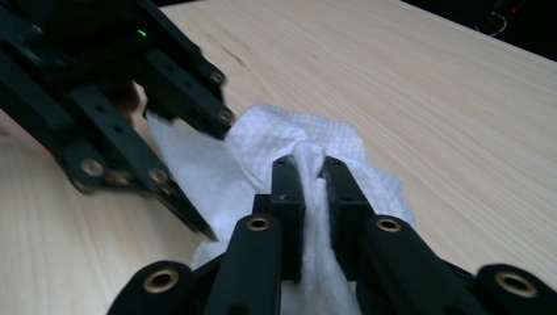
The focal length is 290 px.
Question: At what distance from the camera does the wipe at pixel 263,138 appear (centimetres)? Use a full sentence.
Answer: Relative to the camera, the wipe at pixel 263,138 sits at a depth of 11.9cm.

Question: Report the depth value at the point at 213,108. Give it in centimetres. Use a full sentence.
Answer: From the viewpoint of this photo, the point at 213,108 is 14.0cm away.

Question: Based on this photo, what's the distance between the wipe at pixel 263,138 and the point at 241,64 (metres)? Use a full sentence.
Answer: Going straight from the wipe at pixel 263,138 to the point at 241,64 covers 0.218m.

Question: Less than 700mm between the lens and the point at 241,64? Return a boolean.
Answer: True

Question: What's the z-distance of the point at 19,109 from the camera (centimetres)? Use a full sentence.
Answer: From the viewpoint of this photo, the point at 19,109 is 9.7cm away.

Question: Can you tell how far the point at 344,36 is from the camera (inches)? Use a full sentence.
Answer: From the viewpoint of this photo, the point at 344,36 is 14.8in away.

